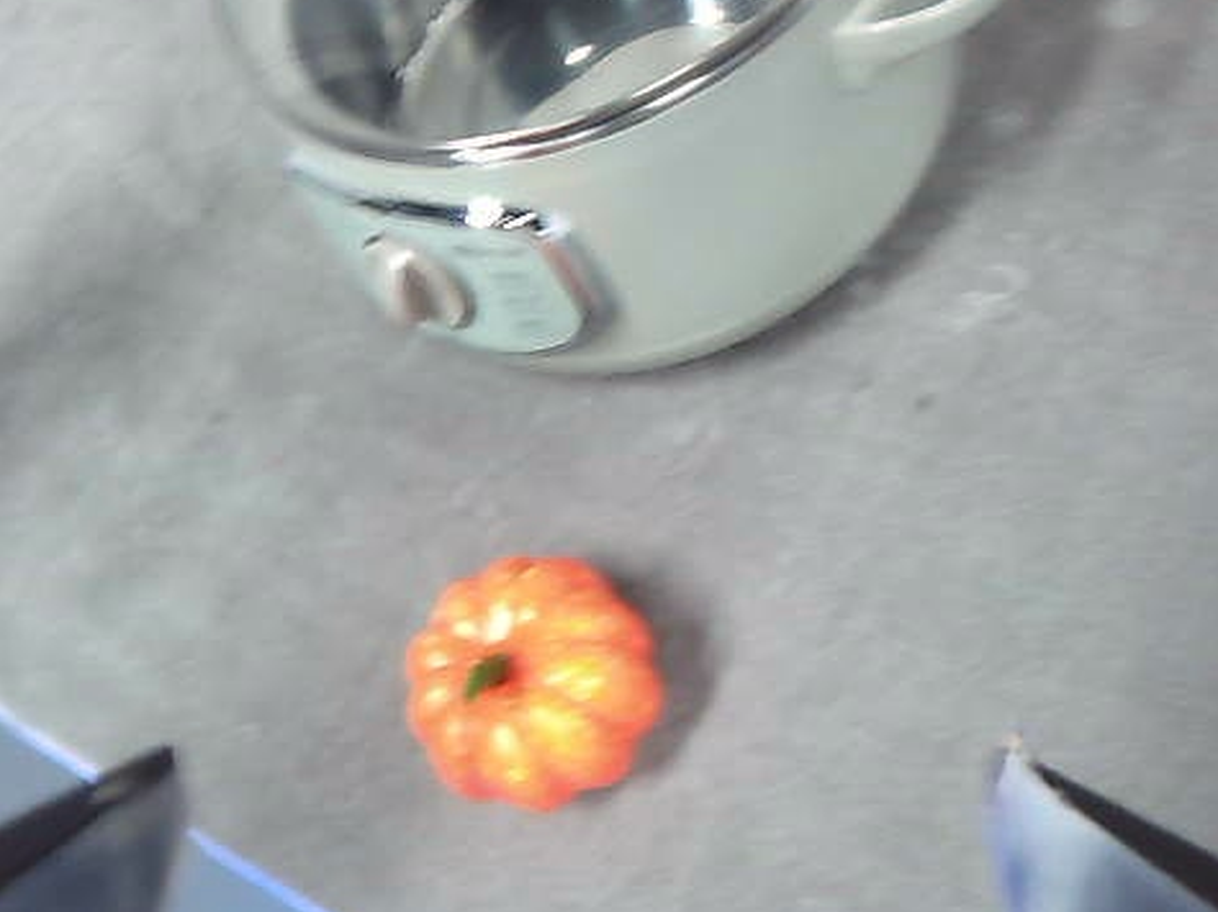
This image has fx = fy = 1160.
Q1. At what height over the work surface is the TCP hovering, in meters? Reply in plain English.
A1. I'd estimate 0.243 m.

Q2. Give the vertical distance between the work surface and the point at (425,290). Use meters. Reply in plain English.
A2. It's 0.086 m up.

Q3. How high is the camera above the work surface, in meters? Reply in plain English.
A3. It's 0.369 m up.

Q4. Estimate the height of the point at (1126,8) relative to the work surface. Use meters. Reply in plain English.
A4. It's 0.000 m up.

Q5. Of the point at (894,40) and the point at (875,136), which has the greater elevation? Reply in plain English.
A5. The point at (894,40) is higher.

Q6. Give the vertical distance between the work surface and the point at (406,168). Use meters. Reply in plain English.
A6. It's 0.134 m up.

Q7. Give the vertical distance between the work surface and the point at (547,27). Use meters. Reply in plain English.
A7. It's 0.029 m up.

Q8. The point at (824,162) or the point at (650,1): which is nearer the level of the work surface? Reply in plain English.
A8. The point at (650,1) is lower.

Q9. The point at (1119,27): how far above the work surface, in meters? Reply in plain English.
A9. Its height is 0.000 m.

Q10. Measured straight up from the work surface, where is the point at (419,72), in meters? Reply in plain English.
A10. It's 0.049 m up.

